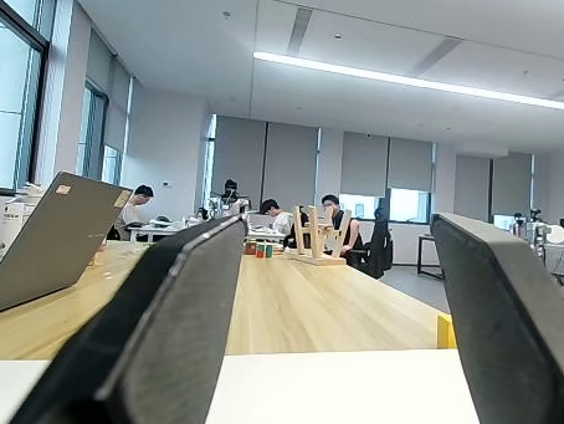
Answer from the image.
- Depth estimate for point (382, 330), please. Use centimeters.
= 68.6
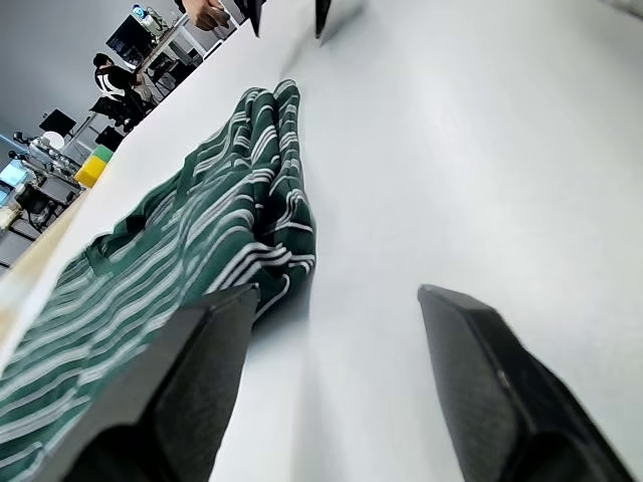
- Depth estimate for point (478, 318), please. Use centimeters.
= 6.8
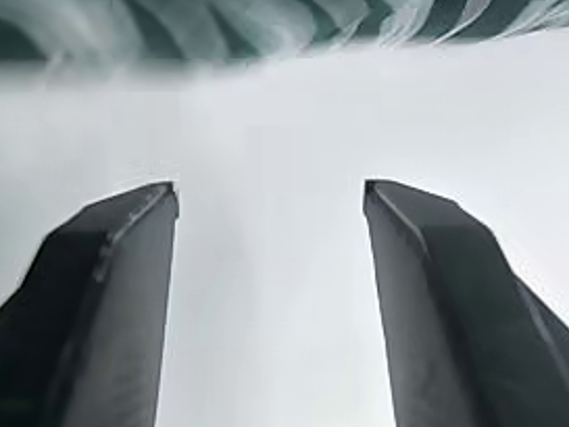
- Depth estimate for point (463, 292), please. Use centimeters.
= 6.6
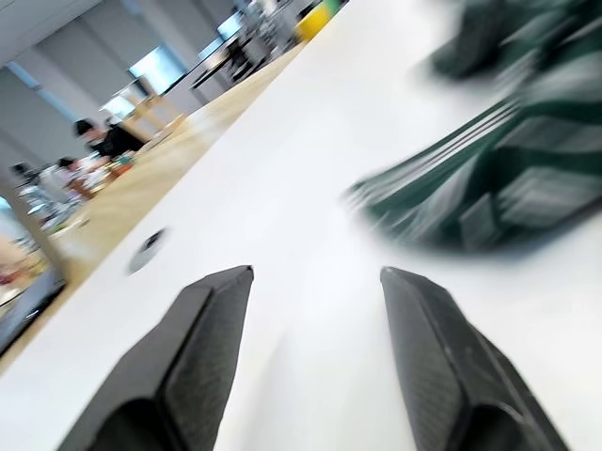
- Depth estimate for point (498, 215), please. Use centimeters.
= 9.7
